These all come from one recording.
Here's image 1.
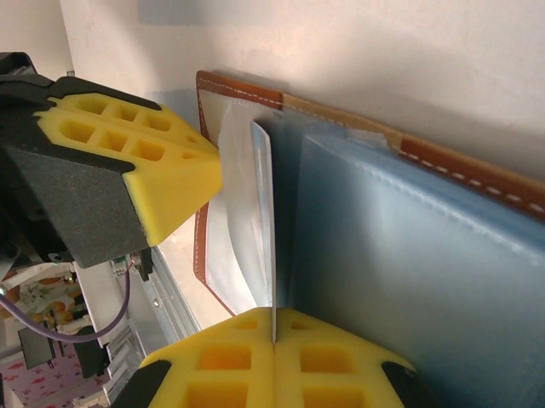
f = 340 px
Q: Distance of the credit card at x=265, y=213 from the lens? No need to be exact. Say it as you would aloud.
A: four inches
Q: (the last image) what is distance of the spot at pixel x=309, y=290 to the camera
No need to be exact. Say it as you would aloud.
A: four inches
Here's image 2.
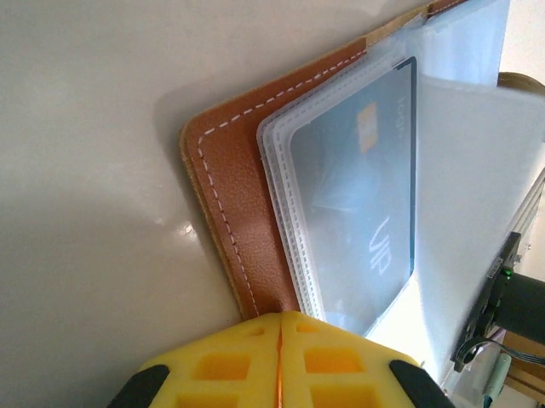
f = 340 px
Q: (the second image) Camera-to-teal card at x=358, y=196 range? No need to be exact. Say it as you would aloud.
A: four inches
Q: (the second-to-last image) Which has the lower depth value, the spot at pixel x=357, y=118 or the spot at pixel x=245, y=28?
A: the spot at pixel x=357, y=118
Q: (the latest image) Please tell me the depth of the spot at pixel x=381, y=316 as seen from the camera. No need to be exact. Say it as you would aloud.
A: six inches
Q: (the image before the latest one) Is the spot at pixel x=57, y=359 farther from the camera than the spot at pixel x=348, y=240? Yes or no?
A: yes
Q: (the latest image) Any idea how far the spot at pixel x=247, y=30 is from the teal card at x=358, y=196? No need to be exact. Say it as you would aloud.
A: two inches
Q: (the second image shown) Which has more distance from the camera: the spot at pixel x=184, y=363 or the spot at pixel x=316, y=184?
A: the spot at pixel x=316, y=184
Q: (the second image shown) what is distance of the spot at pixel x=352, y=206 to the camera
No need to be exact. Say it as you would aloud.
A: four inches
